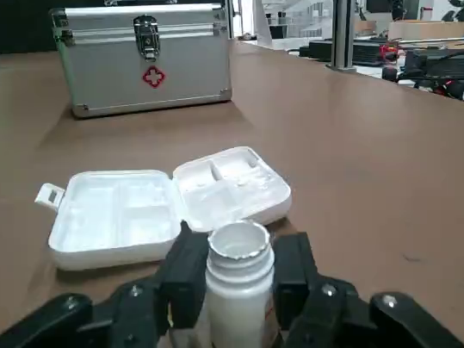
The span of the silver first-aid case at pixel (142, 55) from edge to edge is 15.4cm.
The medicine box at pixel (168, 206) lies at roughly 24.6cm from the camera.
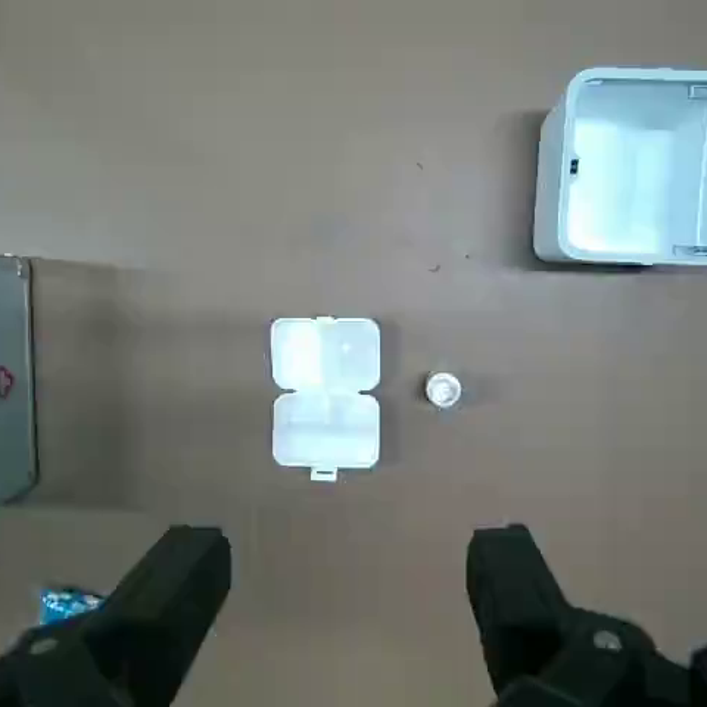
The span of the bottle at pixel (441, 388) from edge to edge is 3.9cm.
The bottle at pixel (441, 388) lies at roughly 55.2cm from the camera.
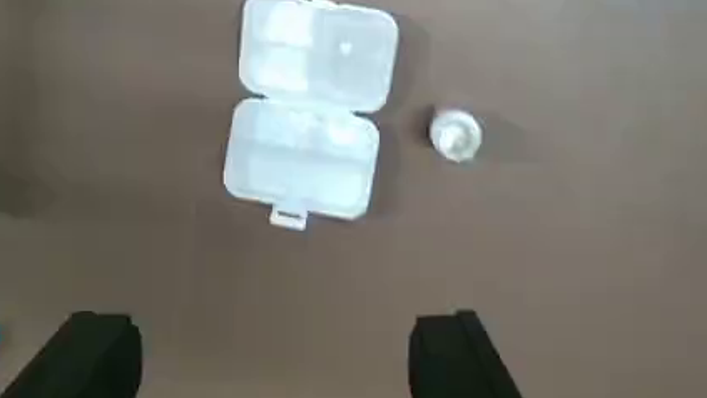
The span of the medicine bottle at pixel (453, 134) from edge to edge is 3.7cm.
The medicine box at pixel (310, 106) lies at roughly 47.5cm from the camera.
